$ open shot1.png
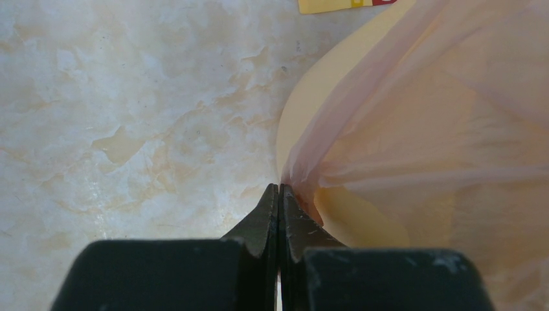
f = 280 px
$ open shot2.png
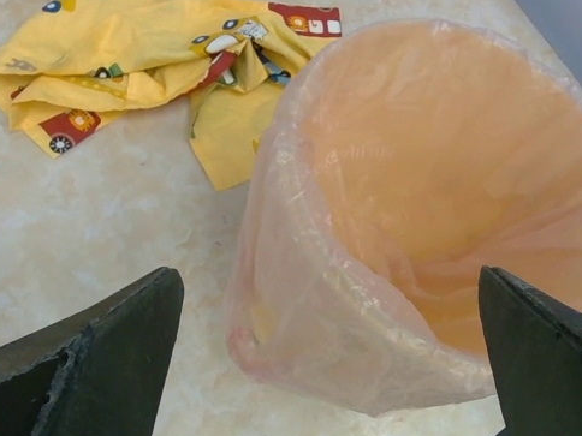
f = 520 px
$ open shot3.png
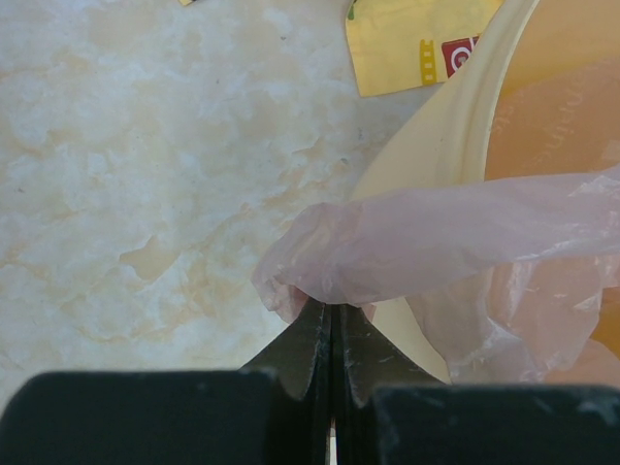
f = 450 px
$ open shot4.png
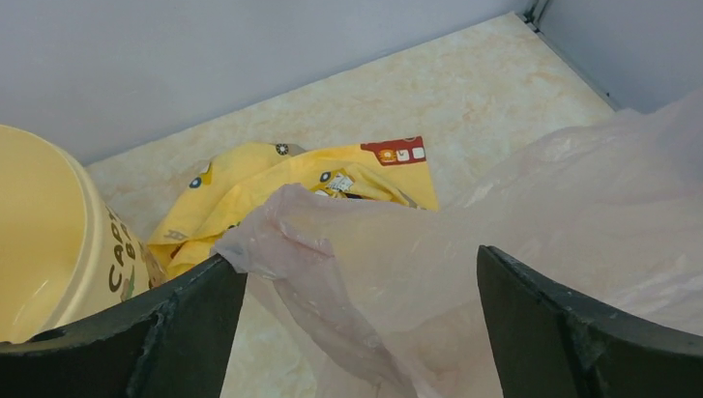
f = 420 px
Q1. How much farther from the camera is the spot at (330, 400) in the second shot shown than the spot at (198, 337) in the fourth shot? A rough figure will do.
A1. 247 millimetres

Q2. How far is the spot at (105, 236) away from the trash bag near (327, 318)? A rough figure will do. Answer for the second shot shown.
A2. About 289 millimetres

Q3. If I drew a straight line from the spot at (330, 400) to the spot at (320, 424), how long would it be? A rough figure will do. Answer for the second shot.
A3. About 125 millimetres

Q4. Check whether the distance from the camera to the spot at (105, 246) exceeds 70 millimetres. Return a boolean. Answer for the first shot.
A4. False

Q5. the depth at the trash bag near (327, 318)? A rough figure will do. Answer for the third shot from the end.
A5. About 267 millimetres

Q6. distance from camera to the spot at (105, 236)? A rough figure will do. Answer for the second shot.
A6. About 484 millimetres

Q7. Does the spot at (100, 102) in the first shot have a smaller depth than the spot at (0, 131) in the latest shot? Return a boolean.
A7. True

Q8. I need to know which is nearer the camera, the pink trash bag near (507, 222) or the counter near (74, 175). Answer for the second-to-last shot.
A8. The pink trash bag

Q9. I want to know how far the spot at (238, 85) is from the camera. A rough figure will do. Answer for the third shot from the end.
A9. About 570 millimetres

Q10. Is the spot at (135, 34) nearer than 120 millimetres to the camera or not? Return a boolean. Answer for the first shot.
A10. False

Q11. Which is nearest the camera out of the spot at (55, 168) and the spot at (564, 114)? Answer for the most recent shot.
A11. The spot at (55, 168)

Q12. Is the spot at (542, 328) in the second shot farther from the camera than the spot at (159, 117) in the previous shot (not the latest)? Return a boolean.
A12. False

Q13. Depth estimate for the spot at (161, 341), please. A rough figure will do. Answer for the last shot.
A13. About 87 millimetres

